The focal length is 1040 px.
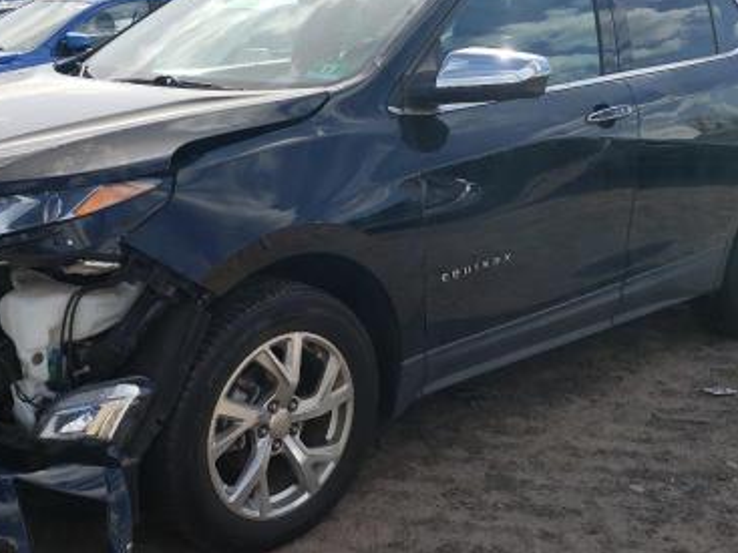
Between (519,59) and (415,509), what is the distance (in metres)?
1.51

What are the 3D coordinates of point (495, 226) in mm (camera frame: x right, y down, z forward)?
(429, -171, 3584)

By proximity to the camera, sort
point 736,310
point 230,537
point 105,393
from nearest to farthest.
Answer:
point 105,393 < point 230,537 < point 736,310

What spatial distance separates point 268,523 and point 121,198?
3.65ft

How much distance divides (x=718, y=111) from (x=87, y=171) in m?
3.01

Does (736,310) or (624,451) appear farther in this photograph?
(736,310)

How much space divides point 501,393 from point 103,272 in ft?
7.76

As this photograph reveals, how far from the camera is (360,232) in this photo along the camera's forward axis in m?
3.13

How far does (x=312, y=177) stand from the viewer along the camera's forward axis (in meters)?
3.02

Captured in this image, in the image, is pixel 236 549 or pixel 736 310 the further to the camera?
pixel 736 310

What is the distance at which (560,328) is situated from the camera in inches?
160

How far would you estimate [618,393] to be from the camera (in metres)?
4.60

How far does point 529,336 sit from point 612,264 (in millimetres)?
538

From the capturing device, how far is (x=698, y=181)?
4.55 meters

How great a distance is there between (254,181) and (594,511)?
5.41ft

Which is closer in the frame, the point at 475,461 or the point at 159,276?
the point at 159,276

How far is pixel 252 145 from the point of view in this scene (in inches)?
115

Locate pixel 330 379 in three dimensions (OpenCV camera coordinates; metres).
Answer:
(-0.12, 0.32, 3.19)

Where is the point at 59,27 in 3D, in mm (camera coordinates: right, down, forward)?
(-2739, -2207, 9039)

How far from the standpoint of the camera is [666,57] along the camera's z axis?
442cm

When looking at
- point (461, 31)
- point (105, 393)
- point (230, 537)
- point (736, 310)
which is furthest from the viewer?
point (736, 310)

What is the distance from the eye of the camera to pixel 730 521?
3.52 m

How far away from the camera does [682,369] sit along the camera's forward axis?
16.1ft
